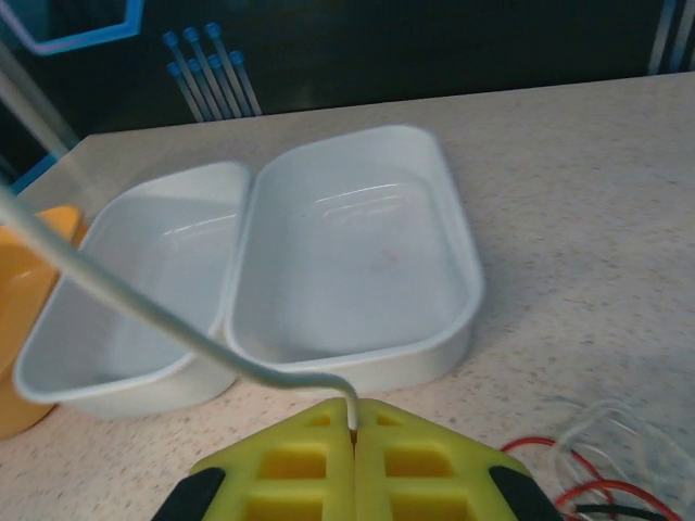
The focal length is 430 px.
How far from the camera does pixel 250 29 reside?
0.547 m

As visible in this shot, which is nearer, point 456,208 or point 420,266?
point 456,208

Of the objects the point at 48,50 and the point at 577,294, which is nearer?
the point at 577,294

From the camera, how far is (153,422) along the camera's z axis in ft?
1.027

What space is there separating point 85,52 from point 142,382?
2.030ft

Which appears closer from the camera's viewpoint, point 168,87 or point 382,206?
point 382,206

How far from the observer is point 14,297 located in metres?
0.466

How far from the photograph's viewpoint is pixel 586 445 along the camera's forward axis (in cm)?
23.0

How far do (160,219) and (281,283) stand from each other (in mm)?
186

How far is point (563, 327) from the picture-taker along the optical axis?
0.928ft

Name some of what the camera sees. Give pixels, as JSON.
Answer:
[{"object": "pale cable", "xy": [141, 314]}]

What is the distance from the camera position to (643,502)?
0.207 metres

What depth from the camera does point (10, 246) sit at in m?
0.467

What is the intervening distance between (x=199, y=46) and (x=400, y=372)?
1.805ft

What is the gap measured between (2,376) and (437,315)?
0.312 m

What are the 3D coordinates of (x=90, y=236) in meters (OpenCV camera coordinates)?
(-0.240, -0.027, 0.392)

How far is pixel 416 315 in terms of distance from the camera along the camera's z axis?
314mm

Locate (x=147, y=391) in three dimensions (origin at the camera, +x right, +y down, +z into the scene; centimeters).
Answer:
(-13.0, 8.1, 27.1)
